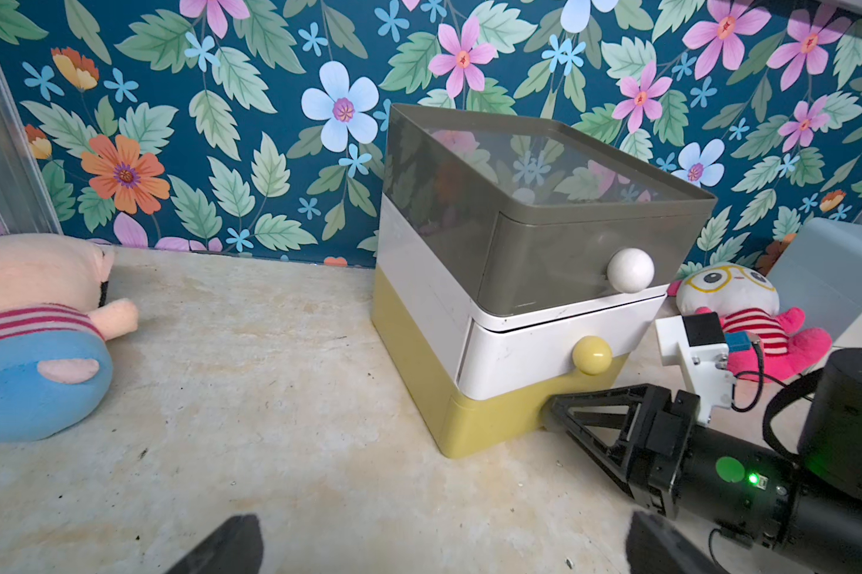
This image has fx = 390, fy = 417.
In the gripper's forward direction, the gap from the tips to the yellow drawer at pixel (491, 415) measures 18 cm.
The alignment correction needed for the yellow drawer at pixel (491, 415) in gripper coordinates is 3 cm right and 12 cm down.
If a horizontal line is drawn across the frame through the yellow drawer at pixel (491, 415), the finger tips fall below it.
